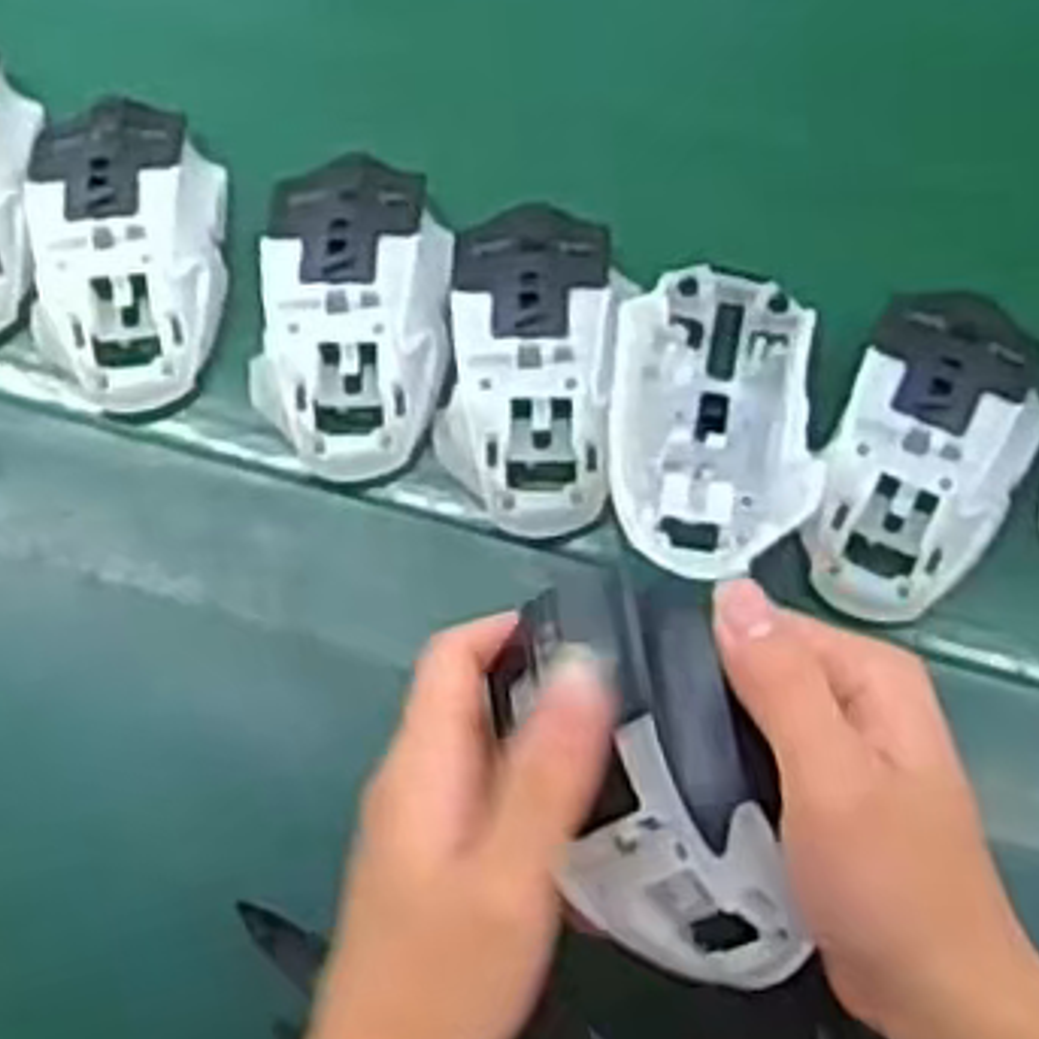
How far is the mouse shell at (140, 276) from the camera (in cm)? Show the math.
Opposite edges: (126, 97), (126, 418)
Physical span ~ 11.1 cm
Span in the image = 418 - 97 = 321 px
Focal length ~ 1740 px
Distance from the camera = focal length * physical span / span in the image = 1740 * 11.1 / 321 = 60.2 cm
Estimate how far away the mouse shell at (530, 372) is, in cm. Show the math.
Opposite edges: (544, 204), (514, 537)
Physical span ~ 11.2 cm
Span in the image = sqrt((544 - 514)**2 + (537 - 204)**2) = 334 px
Distance from the camera = focal length * physical span / span in the image = 1740 * 11.2 / 334 = 58.3 cm
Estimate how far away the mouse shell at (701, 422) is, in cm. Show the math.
Opposite edges: (715, 267), (715, 581)
Physical span ~ 10.3 cm
Span in the image = 581 - 267 = 314 px
Distance from the camera = focal length * physical span / span in the image = 1740 * 10.3 / 314 = 57.1 cm
